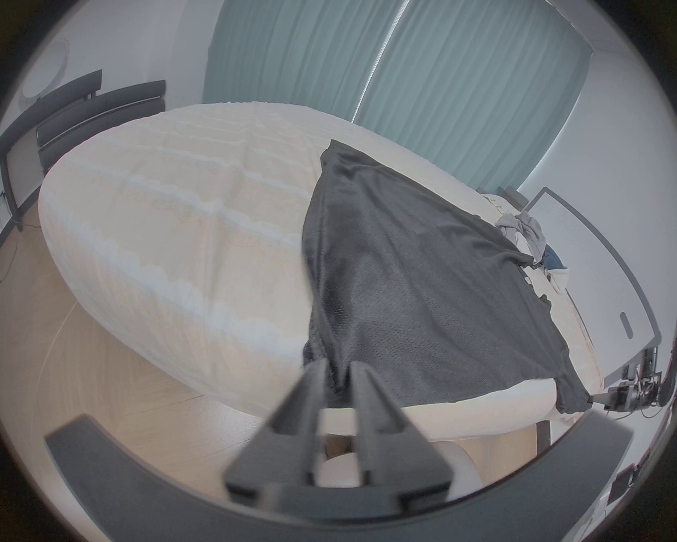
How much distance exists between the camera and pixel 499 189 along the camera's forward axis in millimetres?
1339

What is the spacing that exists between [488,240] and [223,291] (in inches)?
18.73

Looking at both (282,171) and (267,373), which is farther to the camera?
(282,171)

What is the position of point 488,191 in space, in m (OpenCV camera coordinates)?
(1.478, -0.788, 1.386)

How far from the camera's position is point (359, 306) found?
12.1 cm

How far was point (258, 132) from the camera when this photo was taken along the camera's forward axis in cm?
28.6

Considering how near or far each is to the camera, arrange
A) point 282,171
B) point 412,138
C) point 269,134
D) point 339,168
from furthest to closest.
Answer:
point 412,138
point 269,134
point 339,168
point 282,171

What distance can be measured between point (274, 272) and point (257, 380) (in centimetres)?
7.0

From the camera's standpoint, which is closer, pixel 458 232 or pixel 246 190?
pixel 246 190

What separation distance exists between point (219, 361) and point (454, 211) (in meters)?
0.428

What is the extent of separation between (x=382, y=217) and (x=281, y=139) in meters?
0.260

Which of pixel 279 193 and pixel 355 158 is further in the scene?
pixel 355 158

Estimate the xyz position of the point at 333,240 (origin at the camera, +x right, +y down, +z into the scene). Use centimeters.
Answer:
(-0.4, -2.6, 15.1)

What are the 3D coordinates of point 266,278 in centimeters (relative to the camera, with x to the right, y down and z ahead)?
(-4.8, 0.5, 11.7)

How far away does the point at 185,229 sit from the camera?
11.3 cm

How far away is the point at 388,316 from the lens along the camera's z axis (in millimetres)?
123

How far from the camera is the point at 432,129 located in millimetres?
1177

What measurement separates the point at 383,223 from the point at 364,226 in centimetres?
3.0

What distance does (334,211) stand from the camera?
174 millimetres

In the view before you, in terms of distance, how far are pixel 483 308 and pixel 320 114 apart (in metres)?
1.074

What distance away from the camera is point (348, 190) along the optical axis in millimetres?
210

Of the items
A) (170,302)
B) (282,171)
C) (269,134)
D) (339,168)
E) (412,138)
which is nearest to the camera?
(170,302)

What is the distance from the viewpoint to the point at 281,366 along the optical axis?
9.7cm
